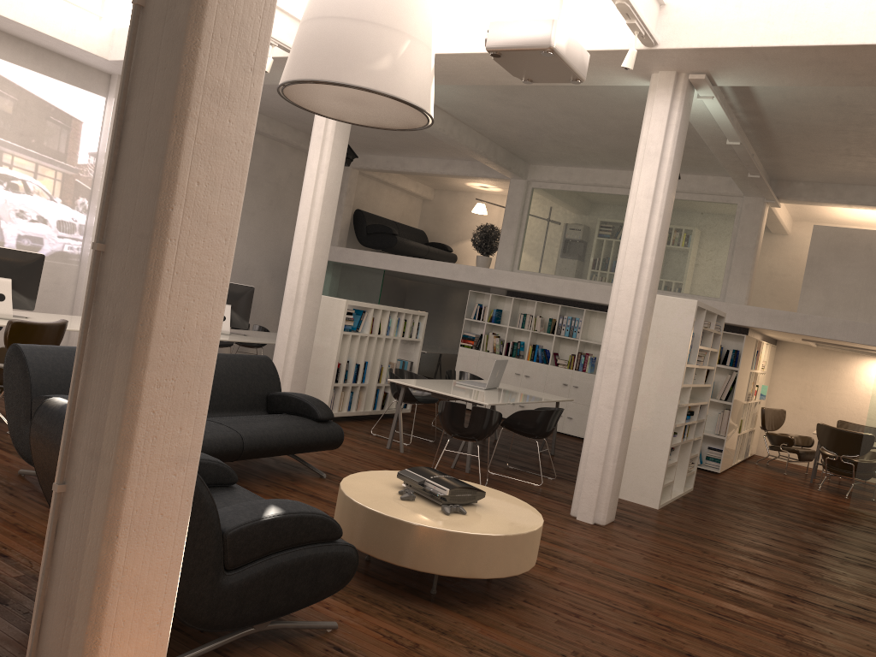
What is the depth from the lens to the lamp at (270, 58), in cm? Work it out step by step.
Edges: (272, 45), (267, 72)
Physical size across the view ≈ 36.0 cm
Size in pixels = √((272 − 267)² + (72 − 45)²) = 27 px
Focal length ≈ 760 px
Depth = focal length × physical size / size in pixels = 760 × 36.0 / 27 = 1013.3 cm
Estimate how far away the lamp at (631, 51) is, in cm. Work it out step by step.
Edges: (638, 31), (623, 68)
Physical size across the view ≈ 37.9 cm
Size in pixels = √((638 − 623)² + (68 − 31)²) = 40 px
Depth = focal length × physical size / size in pixels = 760 × 37.9 / 40 = 720.1 cm
